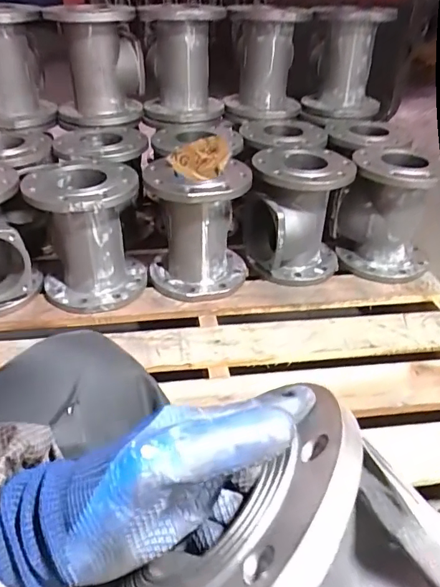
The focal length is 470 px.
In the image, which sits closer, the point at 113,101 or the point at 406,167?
the point at 406,167

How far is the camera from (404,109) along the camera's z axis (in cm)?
249.5

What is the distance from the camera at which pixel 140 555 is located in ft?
0.77

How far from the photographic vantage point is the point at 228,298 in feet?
3.29

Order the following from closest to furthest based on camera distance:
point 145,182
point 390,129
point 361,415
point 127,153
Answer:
point 361,415 → point 145,182 → point 127,153 → point 390,129

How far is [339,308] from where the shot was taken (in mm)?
1015

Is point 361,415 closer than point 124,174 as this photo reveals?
Yes

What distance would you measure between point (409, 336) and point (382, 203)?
0.29 metres

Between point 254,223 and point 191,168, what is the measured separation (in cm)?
18.5

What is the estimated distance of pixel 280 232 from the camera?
0.96 metres

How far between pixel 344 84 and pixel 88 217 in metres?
0.77

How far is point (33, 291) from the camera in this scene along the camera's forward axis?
3.266ft

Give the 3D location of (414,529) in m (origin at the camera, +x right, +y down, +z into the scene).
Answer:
(0.094, 0.114, 0.230)

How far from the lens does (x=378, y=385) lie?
31.50 inches

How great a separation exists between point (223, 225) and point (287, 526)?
77.0cm

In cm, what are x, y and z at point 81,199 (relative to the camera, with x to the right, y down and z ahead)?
(-24.2, -16.5, 82.4)

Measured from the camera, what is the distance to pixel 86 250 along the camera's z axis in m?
0.93

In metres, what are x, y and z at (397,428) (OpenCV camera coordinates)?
(0.275, 0.210, 0.737)

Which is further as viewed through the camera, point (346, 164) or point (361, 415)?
point (346, 164)

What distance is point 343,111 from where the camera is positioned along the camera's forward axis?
1.20 metres

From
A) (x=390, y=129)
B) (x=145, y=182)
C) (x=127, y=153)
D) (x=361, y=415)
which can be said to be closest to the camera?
(x=361, y=415)

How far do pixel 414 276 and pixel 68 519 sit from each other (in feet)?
3.26

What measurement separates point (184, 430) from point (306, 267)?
2.876 ft
